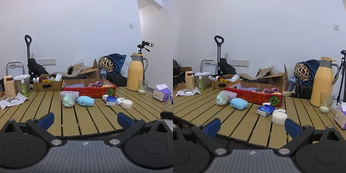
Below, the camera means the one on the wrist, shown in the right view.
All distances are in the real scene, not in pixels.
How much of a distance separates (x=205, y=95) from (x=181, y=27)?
1.75 m

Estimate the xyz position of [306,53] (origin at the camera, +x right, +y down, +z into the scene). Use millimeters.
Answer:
(577, -414, 1198)

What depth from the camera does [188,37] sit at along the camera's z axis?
4.624 feet

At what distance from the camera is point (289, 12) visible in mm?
1126

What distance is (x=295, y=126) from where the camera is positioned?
4.05 inches

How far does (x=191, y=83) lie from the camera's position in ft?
2.39

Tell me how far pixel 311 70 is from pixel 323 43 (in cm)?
47.3

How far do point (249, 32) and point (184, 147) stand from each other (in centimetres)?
143.1

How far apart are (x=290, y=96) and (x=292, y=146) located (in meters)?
0.77

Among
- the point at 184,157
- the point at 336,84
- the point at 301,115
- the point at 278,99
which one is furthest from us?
the point at 336,84

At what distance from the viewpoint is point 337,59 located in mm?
1120

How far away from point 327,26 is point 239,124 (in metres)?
1.53

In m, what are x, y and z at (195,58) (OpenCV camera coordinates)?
(-1.001, -0.465, 1.465)

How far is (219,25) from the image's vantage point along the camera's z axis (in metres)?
1.31

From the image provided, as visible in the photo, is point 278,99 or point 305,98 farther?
point 305,98

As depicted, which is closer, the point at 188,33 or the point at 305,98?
the point at 305,98

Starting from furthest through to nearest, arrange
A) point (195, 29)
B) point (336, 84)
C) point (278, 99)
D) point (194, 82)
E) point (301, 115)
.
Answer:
point (195, 29) > point (336, 84) > point (194, 82) > point (278, 99) > point (301, 115)

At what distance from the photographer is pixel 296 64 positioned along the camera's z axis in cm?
119.5

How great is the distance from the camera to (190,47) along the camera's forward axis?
143.9cm

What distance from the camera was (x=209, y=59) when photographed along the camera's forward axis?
143.4cm

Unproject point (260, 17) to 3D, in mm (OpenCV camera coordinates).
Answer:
(25, -907, 1207)

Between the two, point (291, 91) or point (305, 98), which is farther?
point (291, 91)

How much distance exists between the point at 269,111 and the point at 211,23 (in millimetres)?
1567
